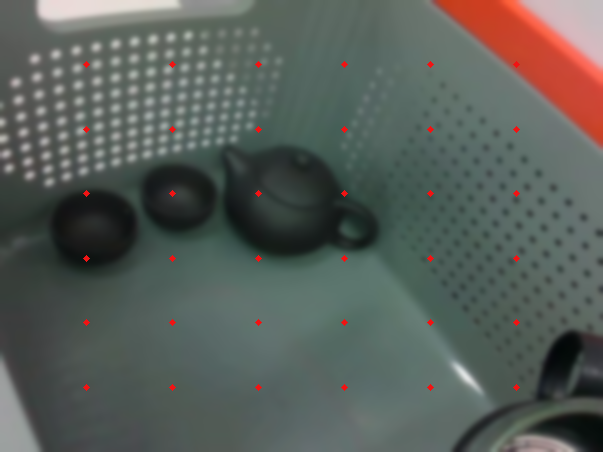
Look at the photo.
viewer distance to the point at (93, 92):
30cm
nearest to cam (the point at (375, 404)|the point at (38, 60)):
the point at (38, 60)
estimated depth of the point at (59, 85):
29cm
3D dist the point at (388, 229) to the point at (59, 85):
22cm
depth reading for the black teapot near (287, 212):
36cm
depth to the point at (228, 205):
38cm
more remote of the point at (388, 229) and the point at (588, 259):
the point at (388, 229)
